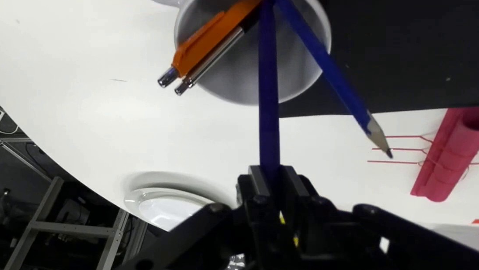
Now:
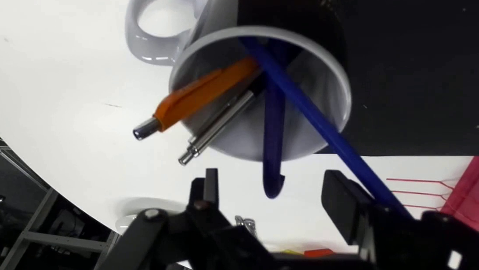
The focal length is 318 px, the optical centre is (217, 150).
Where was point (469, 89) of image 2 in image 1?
[438, 45]
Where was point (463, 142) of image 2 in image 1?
[437, 96]
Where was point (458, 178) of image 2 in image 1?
[435, 131]
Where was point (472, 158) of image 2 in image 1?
[446, 110]
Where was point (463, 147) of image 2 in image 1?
[437, 100]
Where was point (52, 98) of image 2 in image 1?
[61, 77]
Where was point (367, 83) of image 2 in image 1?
[348, 44]
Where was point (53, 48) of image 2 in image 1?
[62, 27]
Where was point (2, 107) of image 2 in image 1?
[14, 88]
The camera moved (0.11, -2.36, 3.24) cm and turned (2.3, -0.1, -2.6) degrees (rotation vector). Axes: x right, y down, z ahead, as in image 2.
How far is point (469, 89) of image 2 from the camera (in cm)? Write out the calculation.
Same point in image 1: (438, 45)
Lens distortion: small
With the camera's turn undone = (438, 45) rotated by (-2.3, 0.1, 2.6) degrees = (440, 69)
Shift in x = 440 − 469 = -29 px
Pixels from centre = 440 − 217 = 223 px
Depth = (focal length × move right − pixels from centre × move ahead) ÷ shift = (318 × 0.11 − 223 × 3.24) ÷ (-29) = (34.98 − 722.52) ÷ (-29) = -687.54 ÷ (-29) = 23.7 cm
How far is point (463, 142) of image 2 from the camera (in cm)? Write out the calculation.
Same point in image 1: (437, 96)
Lens distortion: small
With the camera's turn undone = (437, 96) rotated by (-2.3, 0.1, 2.6) degrees = (439, 119)
Shift in x = 439 − 463 = -24 px
Pixels from centre = 439 − 217 = 222 px
Depth = (focal length × move right − pixels from centre × move ahead) ÷ shift = (318 × 0.11 − 222 × 3.24) ÷ (-24) = (34.98 − 719.28) ÷ (-24) = -684.3 ÷ (-24) = 28.5 cm
